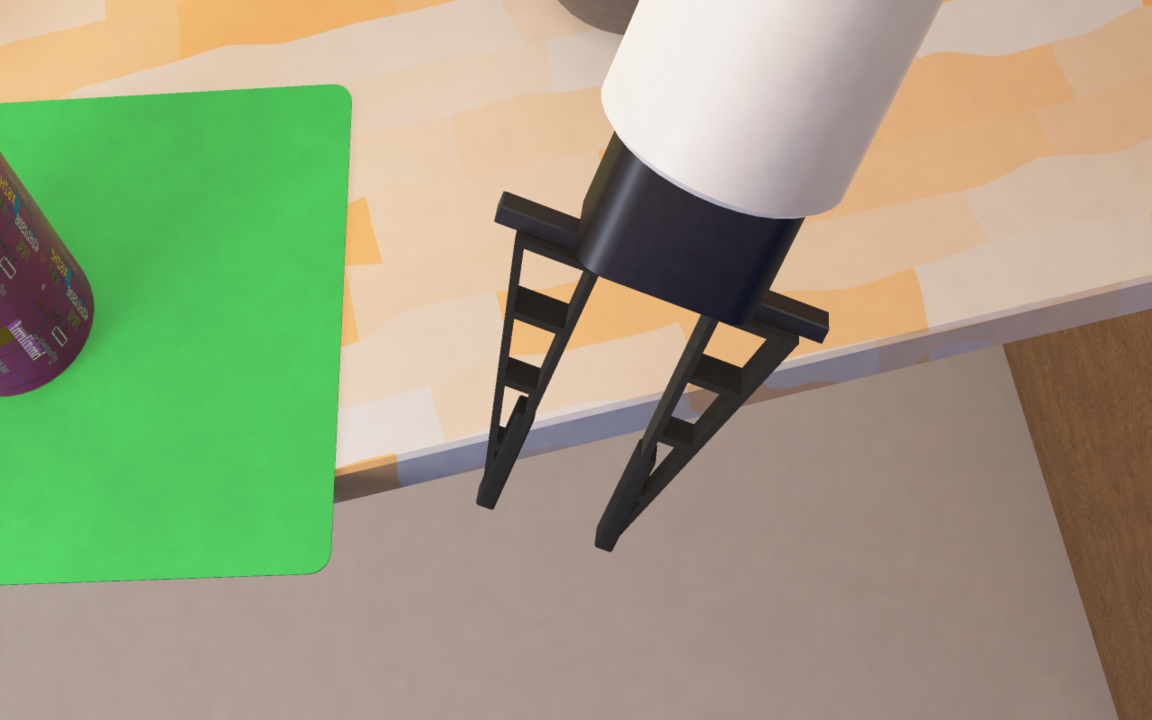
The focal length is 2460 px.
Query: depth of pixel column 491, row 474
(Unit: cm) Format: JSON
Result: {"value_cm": 75.0}
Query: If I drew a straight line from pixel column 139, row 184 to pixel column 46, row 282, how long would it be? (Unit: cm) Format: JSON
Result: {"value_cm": 8.9}
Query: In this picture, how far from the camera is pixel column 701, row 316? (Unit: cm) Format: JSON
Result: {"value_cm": 72.7}
